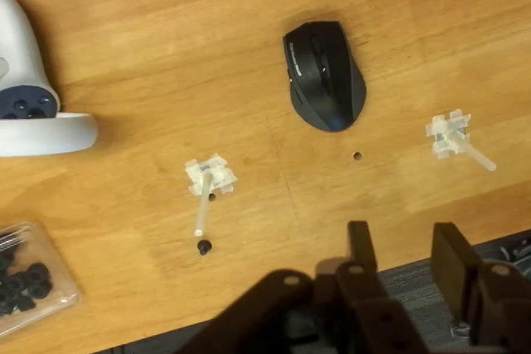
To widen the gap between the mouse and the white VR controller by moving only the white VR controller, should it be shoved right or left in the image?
left

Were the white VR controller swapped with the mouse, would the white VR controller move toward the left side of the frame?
no

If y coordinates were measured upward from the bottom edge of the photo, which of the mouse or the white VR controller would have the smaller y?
the white VR controller

